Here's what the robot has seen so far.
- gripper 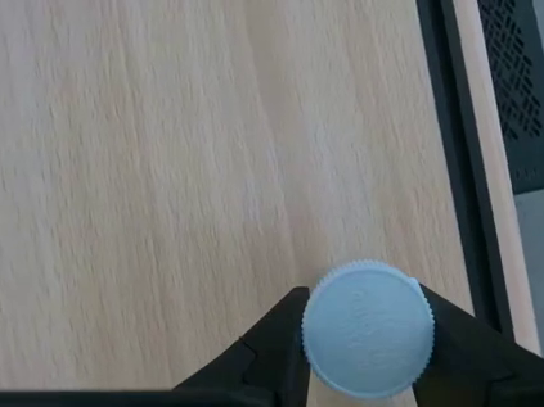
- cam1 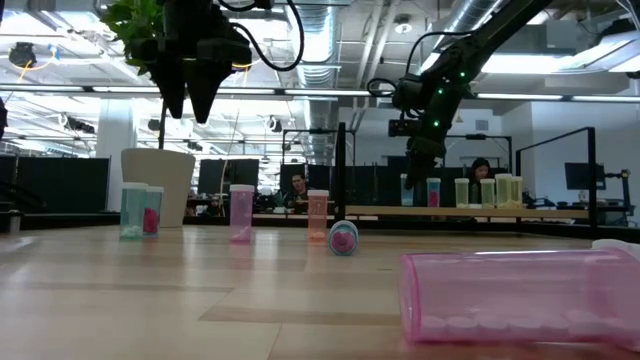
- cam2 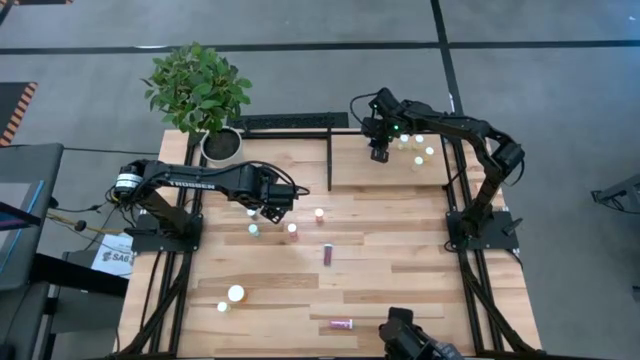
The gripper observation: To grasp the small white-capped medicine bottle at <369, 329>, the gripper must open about 2.6 centimetres.
